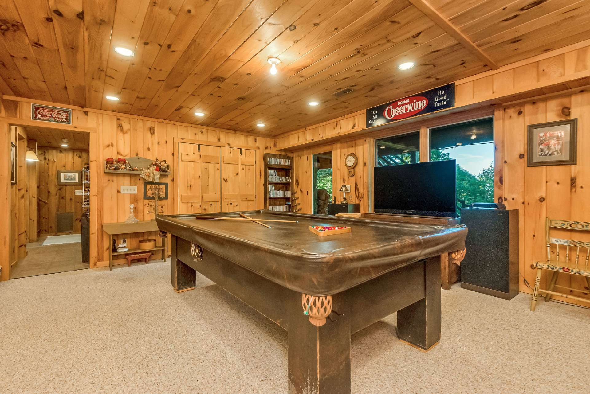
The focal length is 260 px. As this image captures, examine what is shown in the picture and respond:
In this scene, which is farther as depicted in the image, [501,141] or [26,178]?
[26,178]

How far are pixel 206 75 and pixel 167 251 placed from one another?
3188 mm

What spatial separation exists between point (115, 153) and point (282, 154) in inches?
119

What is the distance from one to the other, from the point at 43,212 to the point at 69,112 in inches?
193

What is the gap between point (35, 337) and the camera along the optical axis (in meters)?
1.99

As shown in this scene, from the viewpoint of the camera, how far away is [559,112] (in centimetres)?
260

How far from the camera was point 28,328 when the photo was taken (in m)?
2.13

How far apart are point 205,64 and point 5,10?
137cm

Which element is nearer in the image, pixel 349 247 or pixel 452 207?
pixel 349 247

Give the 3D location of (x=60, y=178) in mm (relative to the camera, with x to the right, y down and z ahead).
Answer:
(-6292, -488, 7105)

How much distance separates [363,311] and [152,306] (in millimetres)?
2109

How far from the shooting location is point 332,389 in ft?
4.04

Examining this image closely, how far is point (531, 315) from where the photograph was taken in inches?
91.7

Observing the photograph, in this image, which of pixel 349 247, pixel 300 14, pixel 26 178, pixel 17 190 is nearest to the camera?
pixel 349 247

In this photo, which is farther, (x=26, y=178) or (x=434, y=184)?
(x=26, y=178)

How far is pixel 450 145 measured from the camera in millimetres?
3482

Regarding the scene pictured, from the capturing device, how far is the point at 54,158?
23.4ft

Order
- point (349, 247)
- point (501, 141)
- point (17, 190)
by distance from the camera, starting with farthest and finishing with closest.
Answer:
1. point (17, 190)
2. point (501, 141)
3. point (349, 247)

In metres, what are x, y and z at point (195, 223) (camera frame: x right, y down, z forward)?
(-0.85, 0.23, 2.27)

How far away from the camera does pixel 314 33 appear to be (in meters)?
2.12

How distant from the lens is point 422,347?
5.91 ft

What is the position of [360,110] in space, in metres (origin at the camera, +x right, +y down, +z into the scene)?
(1.00, -1.33, 4.05)

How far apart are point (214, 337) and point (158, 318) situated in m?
0.65
